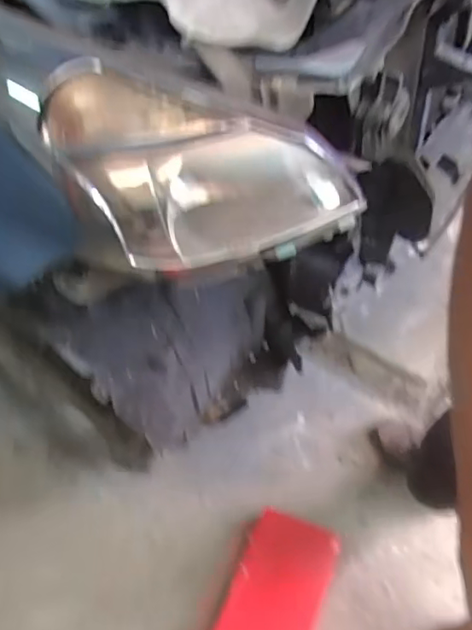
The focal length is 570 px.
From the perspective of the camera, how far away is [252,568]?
3.901ft

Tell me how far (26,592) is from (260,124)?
44.37 inches

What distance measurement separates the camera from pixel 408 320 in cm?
169.9

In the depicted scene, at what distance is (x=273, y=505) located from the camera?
1320 mm

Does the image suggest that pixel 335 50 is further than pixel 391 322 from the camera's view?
No

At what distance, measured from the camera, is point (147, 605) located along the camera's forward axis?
1176mm

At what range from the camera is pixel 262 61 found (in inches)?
27.63

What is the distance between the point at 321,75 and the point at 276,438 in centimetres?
89.9

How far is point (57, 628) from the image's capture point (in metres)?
1.190

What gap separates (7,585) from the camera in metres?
1.271

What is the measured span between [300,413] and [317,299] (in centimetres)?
38.8

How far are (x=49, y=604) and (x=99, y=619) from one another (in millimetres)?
125

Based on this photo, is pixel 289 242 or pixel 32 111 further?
pixel 289 242

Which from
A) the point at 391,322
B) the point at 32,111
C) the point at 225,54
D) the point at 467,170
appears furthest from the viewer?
the point at 391,322

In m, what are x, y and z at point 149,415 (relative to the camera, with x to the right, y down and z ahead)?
(-0.140, 0.164, 0.942)

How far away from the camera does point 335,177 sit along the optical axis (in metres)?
0.729

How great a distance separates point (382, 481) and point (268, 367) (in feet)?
1.414

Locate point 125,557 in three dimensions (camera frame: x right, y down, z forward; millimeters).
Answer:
(-234, 517, 1234)

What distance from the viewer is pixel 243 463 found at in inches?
53.26

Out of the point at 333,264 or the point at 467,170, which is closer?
the point at 333,264

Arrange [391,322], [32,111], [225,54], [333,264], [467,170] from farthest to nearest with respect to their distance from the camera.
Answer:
[391,322] → [467,170] → [333,264] → [225,54] → [32,111]

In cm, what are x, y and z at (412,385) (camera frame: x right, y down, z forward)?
(45.6, 18.0, 146.3)

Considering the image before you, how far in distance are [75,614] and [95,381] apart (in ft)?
2.086
